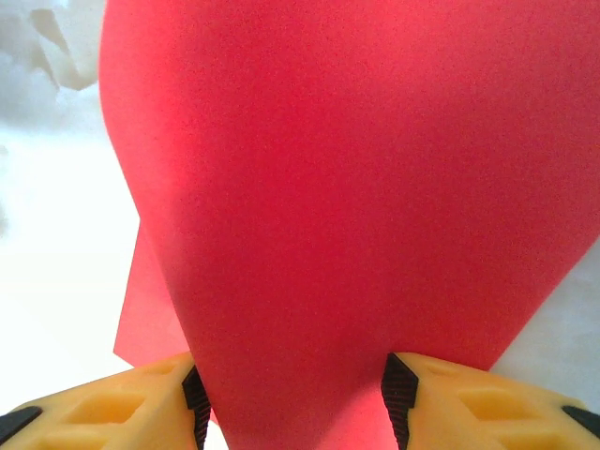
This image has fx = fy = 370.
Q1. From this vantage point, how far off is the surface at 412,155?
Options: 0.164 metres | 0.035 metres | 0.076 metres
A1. 0.076 metres

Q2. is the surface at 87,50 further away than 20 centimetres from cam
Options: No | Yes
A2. No

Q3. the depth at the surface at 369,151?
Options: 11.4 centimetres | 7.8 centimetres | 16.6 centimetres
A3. 7.8 centimetres

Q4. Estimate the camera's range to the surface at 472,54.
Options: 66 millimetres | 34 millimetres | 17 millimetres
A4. 66 millimetres

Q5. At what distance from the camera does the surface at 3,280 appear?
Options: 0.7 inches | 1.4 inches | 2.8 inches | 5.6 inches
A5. 5.6 inches

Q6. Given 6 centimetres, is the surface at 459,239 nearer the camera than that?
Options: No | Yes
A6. No

